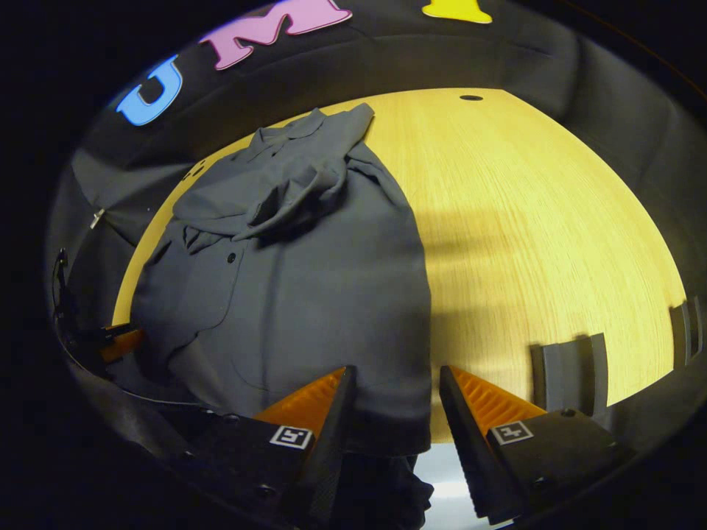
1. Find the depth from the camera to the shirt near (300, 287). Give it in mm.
The shirt near (300, 287) appears at a camera distance of 200 millimeters.
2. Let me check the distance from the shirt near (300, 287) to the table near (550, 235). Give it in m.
The Euclidean distance from the shirt near (300, 287) to the table near (550, 235) measures 0.225 meters.
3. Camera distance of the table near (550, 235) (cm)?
In this image, the depth of the table near (550, 235) is roughly 14.9 centimeters.
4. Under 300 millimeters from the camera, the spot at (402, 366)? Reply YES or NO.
YES
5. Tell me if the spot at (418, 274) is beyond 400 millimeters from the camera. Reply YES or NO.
NO
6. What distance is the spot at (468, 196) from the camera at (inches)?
The distance from the camera to the spot at (468, 196) is 7.8 inches.
